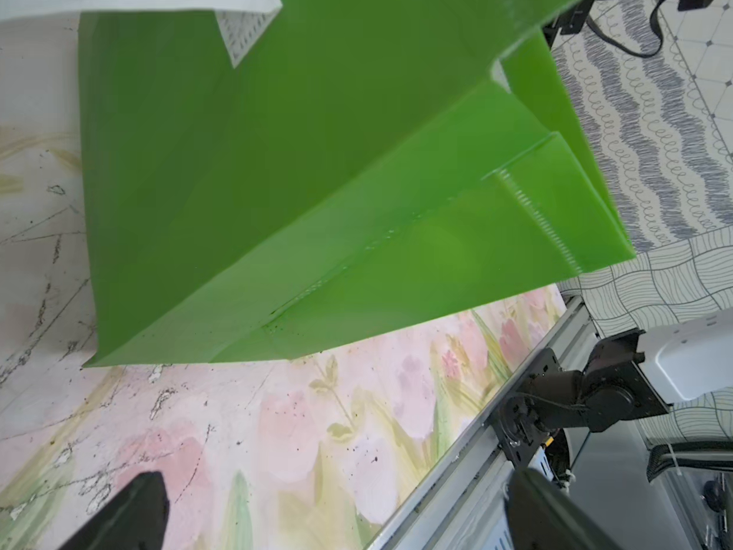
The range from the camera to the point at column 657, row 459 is 750 millimetres.
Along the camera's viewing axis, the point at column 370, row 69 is 92 millimetres out.
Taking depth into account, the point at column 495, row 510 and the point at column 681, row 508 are 581 millimetres apart.
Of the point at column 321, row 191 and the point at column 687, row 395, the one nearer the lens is the point at column 321, row 191.
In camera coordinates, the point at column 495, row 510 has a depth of 444 millimetres.
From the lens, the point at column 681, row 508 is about 786 millimetres away.
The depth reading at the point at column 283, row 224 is 112 millimetres.
